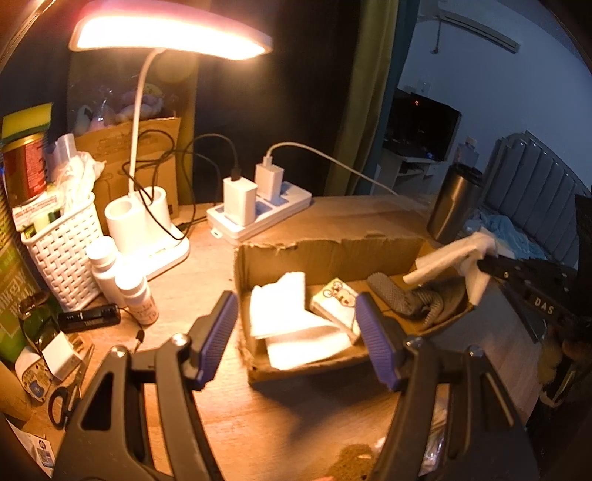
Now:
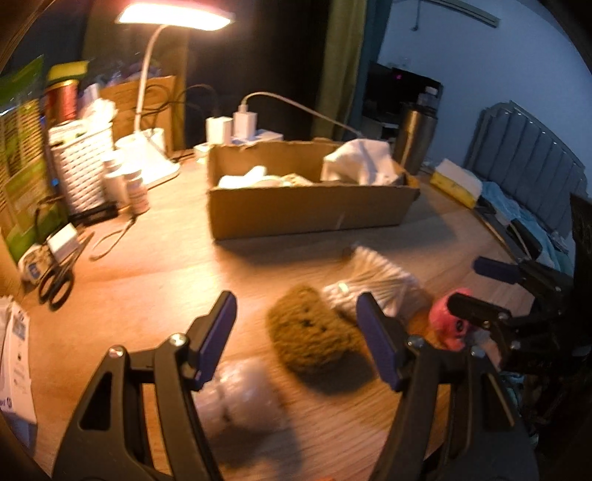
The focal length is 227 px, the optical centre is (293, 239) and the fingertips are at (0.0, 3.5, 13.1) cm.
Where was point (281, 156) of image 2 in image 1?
[325, 258]
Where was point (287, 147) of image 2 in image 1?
[334, 245]
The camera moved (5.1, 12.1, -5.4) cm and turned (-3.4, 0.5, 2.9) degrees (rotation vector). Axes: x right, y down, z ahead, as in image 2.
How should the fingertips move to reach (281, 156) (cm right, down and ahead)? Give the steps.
In image 1: (325, 258)
Lens distortion: small
With the camera's turn undone = (325, 258) rotated by (3.4, -0.5, -2.9) degrees = (323, 243)
Shift in y = 243 - 156 = 87 px
Pixels from centre = 243 - 239 = 4 px
Depth = (focal length * move down - pixels from centre * move ahead) / shift = (227 * 12.1 - 4 * (-5.4)) / 87 = (2746.7 - (-21.6)) / 87 = 2768.3 / 87 = 31.8 cm
Right of the camera ~ -1.8 cm
Down from the camera ~ -12.2 cm
Offset = (right, down, depth) - fingertips = (-1.8, -12.2, 31.8) - (0.0, 3.5, 13.1) = (-1.8, -15.7, 18.7) cm
If I closed now, would that point be between the fingertips? no
